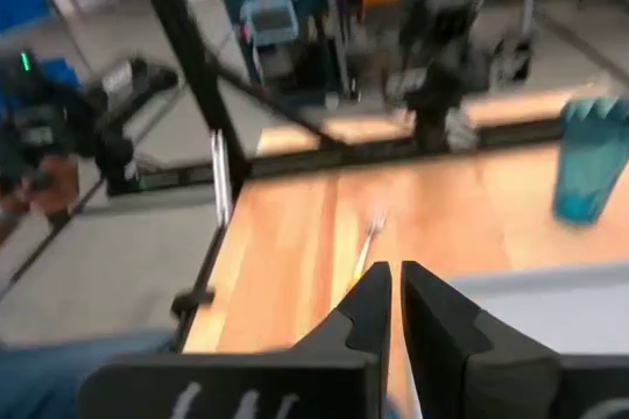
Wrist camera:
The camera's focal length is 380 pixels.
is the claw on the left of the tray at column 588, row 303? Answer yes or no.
Yes.

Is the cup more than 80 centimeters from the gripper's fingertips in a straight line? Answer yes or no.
No.

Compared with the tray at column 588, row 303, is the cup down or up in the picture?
up

